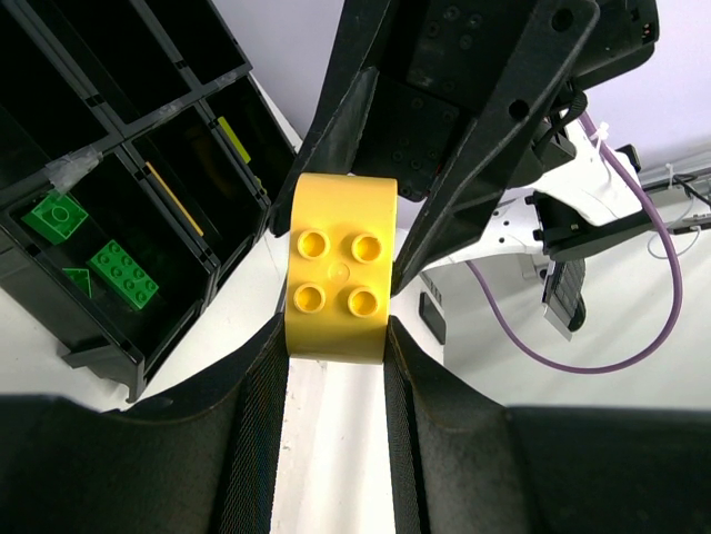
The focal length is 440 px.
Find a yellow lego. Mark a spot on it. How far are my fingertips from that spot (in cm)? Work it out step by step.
Where the fingertips would meet: pixel (336, 321), depth ~ 14.9 cm
Yellow lego: pixel (341, 245), depth ~ 13.0 cm
Ahead = object depth - fingertip depth = 13.0 - 14.9 = -1.9 cm
Right of the fingertips ~ 0.2 cm
Down from the fingertips ~ -2.5 cm
Straight-line distance = sqrt(ahead**2 + right**2 + down**2) = sqrt((-1.9)**2 + 0.2**2 + (-2.5)**2) = 3.1 cm
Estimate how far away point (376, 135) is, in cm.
20.6
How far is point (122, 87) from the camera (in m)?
0.45
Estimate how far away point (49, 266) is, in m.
0.28
